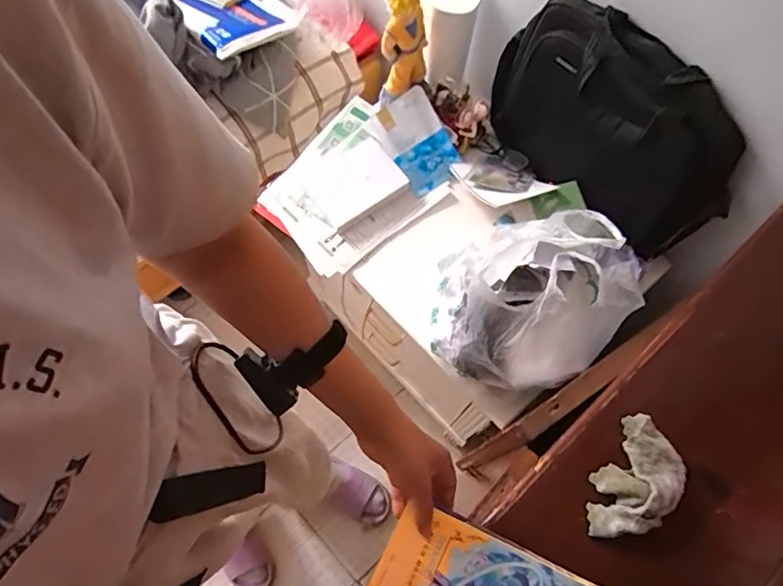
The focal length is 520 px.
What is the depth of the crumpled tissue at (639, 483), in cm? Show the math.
Edge pixels: (637, 413), (637, 536)
Real size ≈ 13.8 cm
Size in the image = 536 - 413 = 123 px
Depth = focal length * real size / size in the image = 520 * 13.8 / 123 = 58.3 cm
